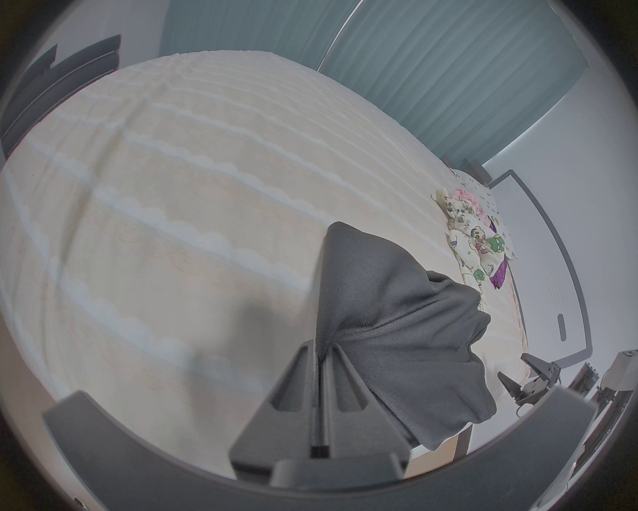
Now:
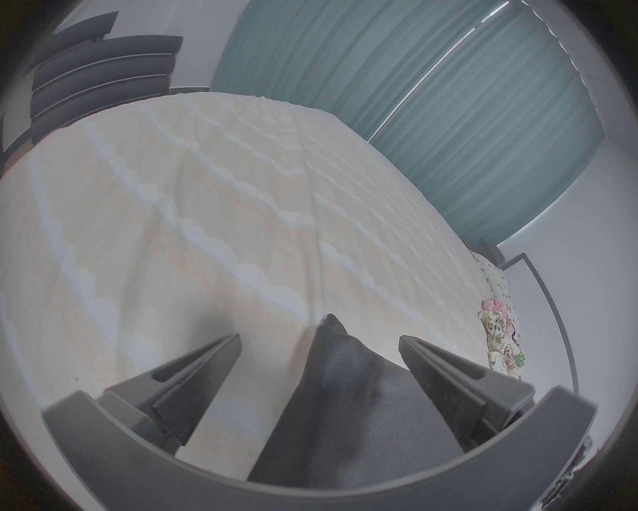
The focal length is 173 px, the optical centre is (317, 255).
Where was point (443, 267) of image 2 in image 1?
[355, 134]
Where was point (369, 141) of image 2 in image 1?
[319, 70]
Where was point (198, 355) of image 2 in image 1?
on the gripper
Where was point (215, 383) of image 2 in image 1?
on the gripper
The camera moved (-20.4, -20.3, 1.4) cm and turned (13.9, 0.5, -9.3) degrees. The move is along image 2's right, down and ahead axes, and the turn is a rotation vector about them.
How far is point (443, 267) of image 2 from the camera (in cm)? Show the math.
Same point in image 1: (355, 134)
Lens distortion: too large to triangulate
Depth ≈ 38.7 cm
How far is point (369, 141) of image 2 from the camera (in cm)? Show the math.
Same point in image 1: (319, 70)
Lens distortion: too large to triangulate
Depth ≈ 120.6 cm
